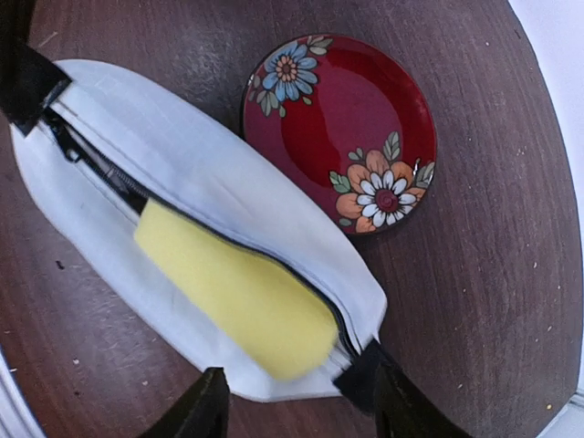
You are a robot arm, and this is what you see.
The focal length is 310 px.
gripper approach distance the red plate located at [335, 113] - 17.3cm
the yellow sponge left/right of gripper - Left
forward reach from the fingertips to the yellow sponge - 2.3cm
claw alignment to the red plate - 2.7cm to the right, then 6.9cm up
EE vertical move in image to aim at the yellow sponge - Up
